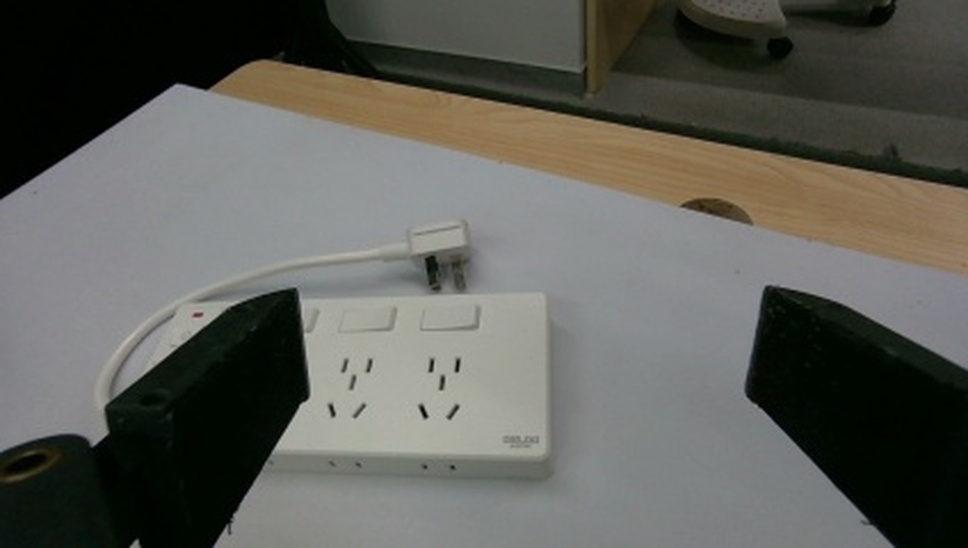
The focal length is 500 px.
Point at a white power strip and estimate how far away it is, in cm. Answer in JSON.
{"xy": [428, 405], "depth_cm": 22.3}
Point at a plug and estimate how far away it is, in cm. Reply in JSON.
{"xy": [439, 240], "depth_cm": 27.7}
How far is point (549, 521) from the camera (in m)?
0.21
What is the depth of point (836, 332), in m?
0.07
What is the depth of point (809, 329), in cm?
8.0
